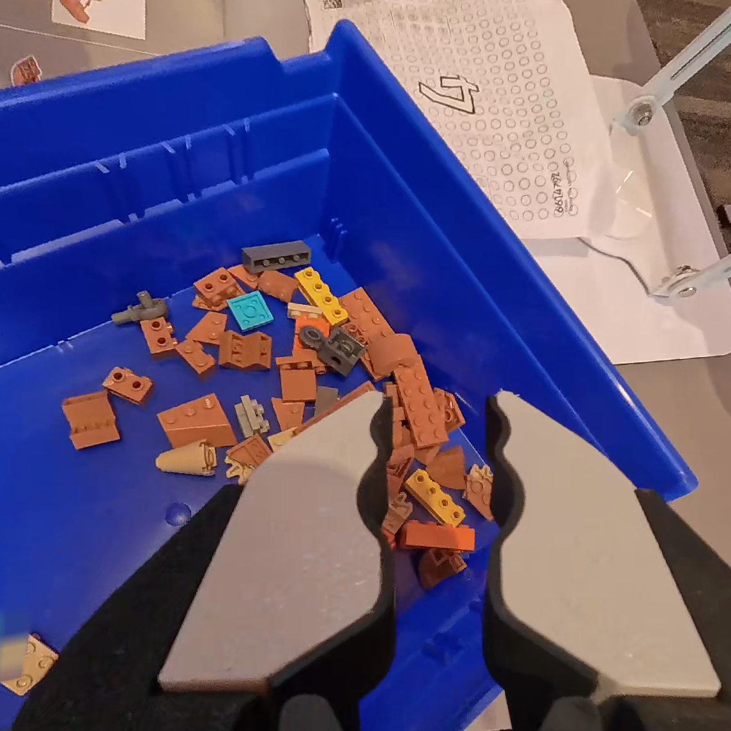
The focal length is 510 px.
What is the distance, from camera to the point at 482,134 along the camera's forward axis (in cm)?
31.3

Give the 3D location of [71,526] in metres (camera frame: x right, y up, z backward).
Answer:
(-0.114, -0.066, -0.216)

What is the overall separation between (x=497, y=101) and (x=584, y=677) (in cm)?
33.2

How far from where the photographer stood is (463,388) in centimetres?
24.3

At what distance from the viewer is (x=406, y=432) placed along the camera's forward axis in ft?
0.812

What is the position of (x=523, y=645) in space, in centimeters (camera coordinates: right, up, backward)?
(2.1, -3.8, -6.2)

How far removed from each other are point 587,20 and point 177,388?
1.374ft

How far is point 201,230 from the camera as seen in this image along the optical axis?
0.244 m

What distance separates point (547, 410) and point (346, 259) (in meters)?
0.136

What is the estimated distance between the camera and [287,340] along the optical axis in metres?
0.266

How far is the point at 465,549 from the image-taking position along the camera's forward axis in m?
0.219

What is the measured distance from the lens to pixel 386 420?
118mm

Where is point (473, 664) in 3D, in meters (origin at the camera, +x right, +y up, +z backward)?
(0.032, -0.088, -0.137)

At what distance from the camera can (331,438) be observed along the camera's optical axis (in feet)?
0.353

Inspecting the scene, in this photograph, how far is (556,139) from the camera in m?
0.303
